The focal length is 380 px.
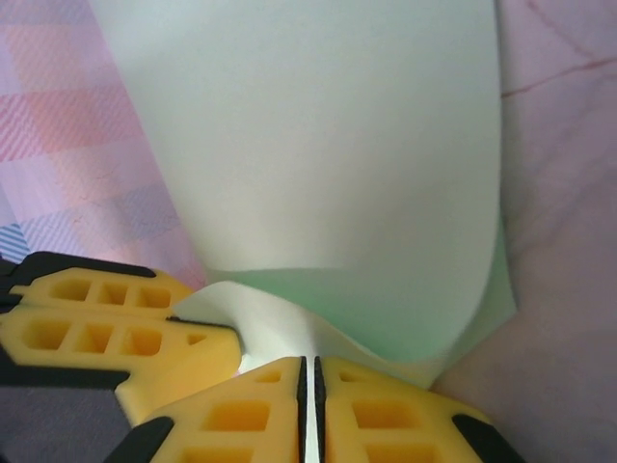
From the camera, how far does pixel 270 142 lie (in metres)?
0.082

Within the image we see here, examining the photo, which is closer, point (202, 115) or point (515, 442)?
point (515, 442)

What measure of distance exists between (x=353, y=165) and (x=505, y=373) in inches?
1.69

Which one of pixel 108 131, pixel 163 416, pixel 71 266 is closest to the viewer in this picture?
pixel 163 416

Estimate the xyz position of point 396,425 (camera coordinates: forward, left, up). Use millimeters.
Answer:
(70, -17, -36)

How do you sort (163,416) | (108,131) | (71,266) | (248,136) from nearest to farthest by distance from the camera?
(163,416) < (248,136) < (71,266) < (108,131)

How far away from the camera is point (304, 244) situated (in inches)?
3.36

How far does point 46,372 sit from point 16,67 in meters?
0.212

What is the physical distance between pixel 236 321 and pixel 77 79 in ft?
0.402

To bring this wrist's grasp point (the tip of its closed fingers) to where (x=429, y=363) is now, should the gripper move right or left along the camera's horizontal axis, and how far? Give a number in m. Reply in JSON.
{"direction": "right", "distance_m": 0.022}

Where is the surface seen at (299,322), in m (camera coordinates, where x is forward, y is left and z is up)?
(0.094, 0.001, -0.022)

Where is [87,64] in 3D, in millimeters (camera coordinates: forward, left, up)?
(142, 82, 64)

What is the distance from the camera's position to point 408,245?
2.56 inches

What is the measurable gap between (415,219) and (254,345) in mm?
73

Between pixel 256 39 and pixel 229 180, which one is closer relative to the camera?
pixel 256 39

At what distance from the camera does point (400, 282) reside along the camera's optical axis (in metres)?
0.069

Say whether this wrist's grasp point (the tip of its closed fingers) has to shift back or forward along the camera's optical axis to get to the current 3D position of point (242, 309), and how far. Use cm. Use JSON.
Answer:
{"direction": "forward", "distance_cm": 1.8}

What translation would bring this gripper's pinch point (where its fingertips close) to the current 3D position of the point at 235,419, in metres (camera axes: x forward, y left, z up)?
(-0.022, 0.014, 0.000)

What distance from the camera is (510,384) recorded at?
0.061 meters

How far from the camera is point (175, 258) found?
0.145 m

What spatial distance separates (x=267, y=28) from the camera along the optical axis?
0.070m

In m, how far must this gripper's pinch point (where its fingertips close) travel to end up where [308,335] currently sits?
0.010

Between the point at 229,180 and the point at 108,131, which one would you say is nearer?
the point at 229,180

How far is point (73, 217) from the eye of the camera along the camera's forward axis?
0.248 metres

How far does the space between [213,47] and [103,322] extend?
0.258ft

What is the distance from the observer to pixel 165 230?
0.143 meters

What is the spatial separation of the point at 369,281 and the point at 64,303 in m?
0.089
